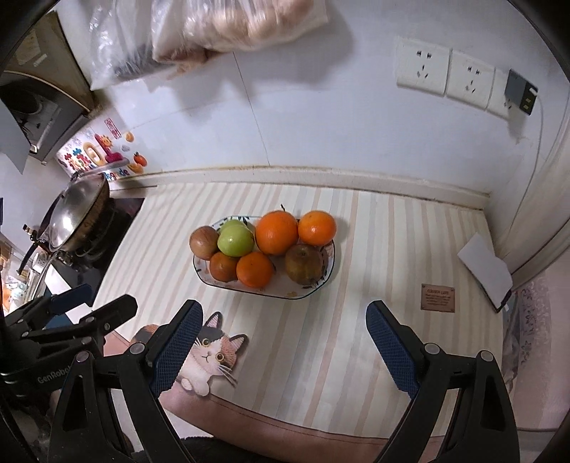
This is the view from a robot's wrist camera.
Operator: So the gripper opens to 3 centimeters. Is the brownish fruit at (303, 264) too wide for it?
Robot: yes
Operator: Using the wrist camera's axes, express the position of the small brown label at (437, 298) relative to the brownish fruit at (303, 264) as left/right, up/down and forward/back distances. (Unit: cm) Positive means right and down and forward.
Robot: (+24.0, +6.5, -2.2)
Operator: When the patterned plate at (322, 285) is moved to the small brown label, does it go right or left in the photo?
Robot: right
